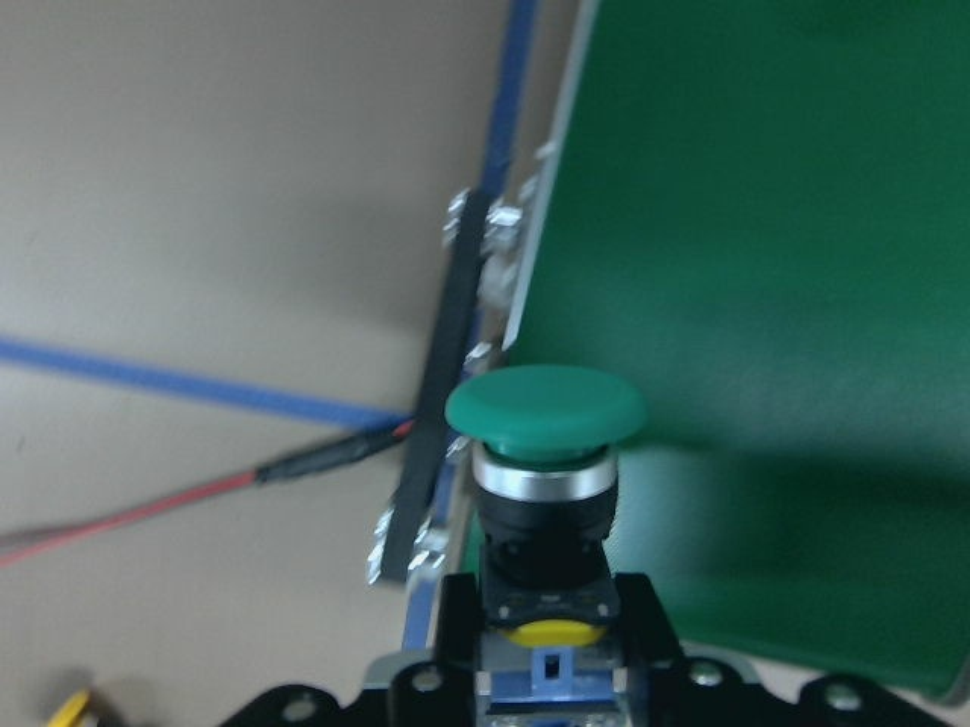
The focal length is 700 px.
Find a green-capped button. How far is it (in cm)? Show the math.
Pixel: (537, 415)
Edge pixels: (446, 414), (644, 414)
Span in pixels = 644 − 446 = 198 px
Physical span ≈ 4.2 cm
Distance from the camera = focal length × physical span / span in pixels = 700 × 4.2 / 198 = 14.8 cm
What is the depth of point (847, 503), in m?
0.198
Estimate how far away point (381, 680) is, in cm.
12.1
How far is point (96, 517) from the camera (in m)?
0.296
